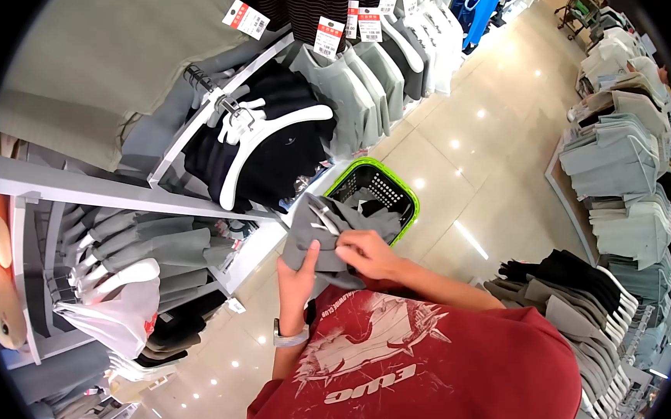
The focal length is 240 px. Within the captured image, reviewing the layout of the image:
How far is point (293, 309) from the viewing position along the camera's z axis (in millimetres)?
339

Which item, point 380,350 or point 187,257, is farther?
point 187,257

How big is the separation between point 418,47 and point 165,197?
3.049 feet

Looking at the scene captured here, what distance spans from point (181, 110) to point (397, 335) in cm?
87.2

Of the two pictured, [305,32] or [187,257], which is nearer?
[305,32]

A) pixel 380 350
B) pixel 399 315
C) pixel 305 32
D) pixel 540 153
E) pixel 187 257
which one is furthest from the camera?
pixel 540 153

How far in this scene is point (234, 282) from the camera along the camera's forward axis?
4.560 feet

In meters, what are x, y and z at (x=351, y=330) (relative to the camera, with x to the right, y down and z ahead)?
(0.024, 0.190, 0.337)

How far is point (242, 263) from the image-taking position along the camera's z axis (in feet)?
4.593

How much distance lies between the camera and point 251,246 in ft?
4.628

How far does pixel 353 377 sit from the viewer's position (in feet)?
0.795

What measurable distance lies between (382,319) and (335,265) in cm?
12.9

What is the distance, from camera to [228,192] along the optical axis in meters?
0.634

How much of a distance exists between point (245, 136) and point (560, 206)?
2.384 metres

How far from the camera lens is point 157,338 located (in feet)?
2.269

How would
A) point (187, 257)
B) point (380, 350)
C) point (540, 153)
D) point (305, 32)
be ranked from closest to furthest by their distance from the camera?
1. point (380, 350)
2. point (305, 32)
3. point (187, 257)
4. point (540, 153)

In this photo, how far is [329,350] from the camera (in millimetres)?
315

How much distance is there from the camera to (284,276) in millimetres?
343

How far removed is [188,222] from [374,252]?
1.986ft

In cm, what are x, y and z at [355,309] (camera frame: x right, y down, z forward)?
(3.1, 16.3, 36.0)

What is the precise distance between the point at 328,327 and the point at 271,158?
2.183 feet

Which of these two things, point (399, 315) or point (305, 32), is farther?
point (305, 32)

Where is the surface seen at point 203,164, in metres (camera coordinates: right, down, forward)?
(-0.428, -0.150, 0.674)
